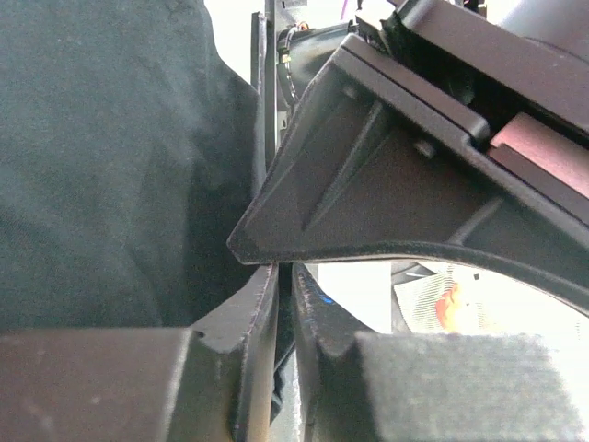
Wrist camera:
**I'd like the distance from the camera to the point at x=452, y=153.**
Approx. 3.5 inches

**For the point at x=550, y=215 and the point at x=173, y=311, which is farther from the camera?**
The point at x=173, y=311

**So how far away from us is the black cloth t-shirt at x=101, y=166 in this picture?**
Approx. 5.9 inches

